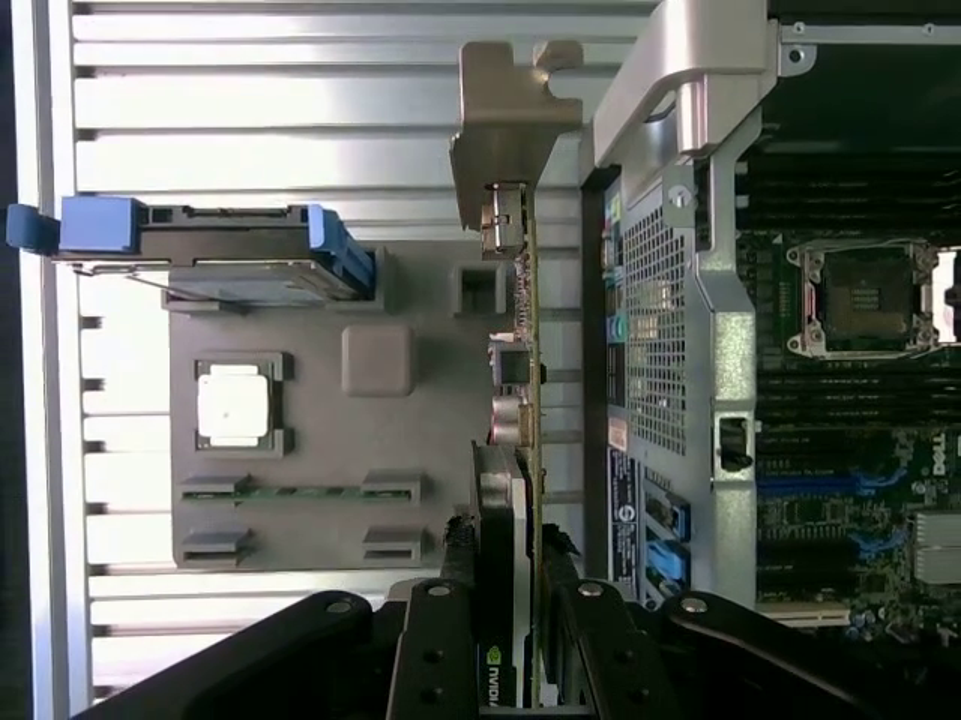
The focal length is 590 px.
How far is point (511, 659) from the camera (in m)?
0.133
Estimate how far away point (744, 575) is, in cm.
21.8
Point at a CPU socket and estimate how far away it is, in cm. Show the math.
Pixel: (865, 291)
Endpoints: (801, 299), (931, 299)
Apparent span = 931 - 801 = 130 px
Actual span ≈ 8.3 cm
Depth = focal length * actual span / apparent span = 590 * 8.3 / 130 = 37.7 cm
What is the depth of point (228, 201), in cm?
37.9
